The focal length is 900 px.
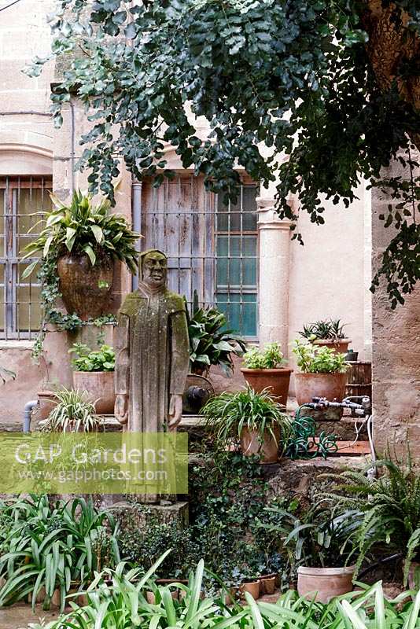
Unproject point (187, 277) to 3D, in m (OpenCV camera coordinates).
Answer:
(-0.24, -0.39, 9.68)

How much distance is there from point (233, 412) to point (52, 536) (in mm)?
1620

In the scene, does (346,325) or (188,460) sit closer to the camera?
(188,460)

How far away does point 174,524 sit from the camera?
6195mm

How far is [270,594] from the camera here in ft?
19.1

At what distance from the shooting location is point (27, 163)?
9844 mm

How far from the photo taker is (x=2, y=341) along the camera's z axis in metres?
9.72

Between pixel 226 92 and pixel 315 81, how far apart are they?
446 millimetres

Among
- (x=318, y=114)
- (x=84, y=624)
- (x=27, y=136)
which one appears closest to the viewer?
(x=84, y=624)

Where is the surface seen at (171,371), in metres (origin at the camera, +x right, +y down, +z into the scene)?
(-0.28, 0.41, 6.41)

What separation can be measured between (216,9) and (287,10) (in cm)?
34

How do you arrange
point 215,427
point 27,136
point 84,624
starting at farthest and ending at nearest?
point 27,136, point 215,427, point 84,624

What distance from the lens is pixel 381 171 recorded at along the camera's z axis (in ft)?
20.5

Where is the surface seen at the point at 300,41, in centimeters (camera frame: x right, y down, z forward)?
(38, -113, 371)

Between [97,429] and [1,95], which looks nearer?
[97,429]

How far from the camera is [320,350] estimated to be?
771 cm

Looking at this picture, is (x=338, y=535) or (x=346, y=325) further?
(x=346, y=325)

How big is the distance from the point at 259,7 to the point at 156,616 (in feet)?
7.83

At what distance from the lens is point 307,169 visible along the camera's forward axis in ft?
18.0

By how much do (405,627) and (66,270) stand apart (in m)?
5.80

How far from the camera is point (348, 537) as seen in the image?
5332 millimetres

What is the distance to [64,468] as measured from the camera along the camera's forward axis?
22.5 ft

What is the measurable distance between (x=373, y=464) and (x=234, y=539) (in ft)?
4.24
